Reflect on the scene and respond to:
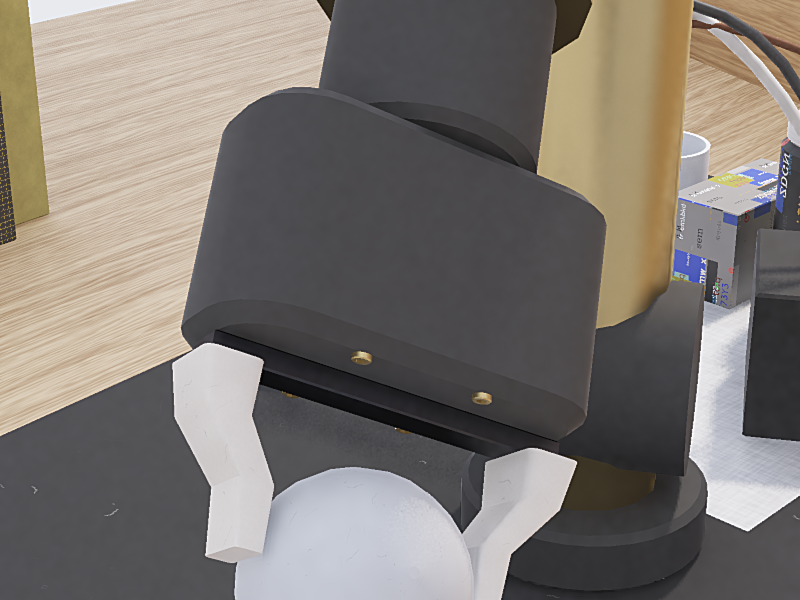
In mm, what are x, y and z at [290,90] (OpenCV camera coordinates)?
(-27, -51, 378)

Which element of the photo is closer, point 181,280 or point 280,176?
point 280,176

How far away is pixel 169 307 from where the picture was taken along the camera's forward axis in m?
3.528

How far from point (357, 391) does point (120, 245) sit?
357.7 cm

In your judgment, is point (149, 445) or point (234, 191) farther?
point (149, 445)

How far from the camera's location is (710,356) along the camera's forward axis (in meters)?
1.083

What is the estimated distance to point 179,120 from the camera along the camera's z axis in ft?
15.972

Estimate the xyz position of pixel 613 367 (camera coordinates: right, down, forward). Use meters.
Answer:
(0.108, 0.034, 0.784)

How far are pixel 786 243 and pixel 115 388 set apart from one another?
45.5 cm

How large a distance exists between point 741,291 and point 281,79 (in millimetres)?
4262

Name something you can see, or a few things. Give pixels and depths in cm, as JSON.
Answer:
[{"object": "box", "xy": [724, 230], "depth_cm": 113.9}]

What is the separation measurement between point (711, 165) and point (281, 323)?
13.785ft

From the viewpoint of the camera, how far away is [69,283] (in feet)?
12.008

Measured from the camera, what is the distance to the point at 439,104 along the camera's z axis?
386 mm

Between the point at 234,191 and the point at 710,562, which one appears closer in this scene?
the point at 234,191

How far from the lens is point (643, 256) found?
0.785 metres

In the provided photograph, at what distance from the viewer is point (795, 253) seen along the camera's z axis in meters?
0.996

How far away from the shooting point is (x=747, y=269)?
3.799ft
